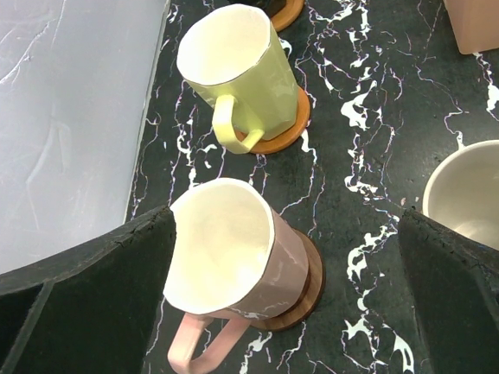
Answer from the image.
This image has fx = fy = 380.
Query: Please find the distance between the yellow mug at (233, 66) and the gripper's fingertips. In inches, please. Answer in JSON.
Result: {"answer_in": 7.4}
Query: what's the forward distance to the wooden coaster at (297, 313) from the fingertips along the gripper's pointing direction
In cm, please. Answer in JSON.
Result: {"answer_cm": 2.1}
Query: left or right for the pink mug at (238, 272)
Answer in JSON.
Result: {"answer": "left"}
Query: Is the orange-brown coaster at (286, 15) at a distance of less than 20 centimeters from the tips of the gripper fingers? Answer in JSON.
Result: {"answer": false}
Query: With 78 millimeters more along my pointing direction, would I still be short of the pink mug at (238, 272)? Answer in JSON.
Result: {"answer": false}
